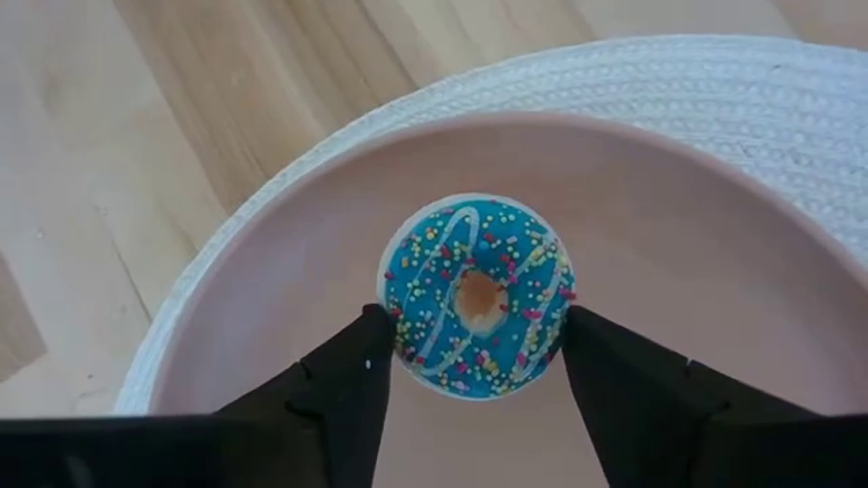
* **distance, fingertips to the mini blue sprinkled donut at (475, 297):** 1.2 cm.
